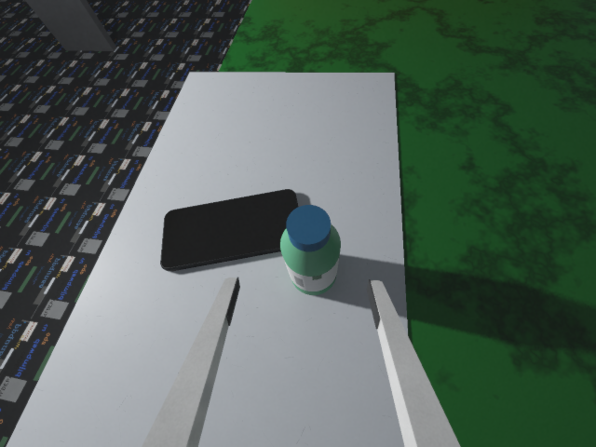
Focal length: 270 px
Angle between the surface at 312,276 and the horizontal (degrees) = 89
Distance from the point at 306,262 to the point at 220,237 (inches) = 5.3
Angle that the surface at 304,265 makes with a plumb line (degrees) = 26
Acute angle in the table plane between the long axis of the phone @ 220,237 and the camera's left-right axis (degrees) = 9
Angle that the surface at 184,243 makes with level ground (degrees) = 0
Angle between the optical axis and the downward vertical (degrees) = 28
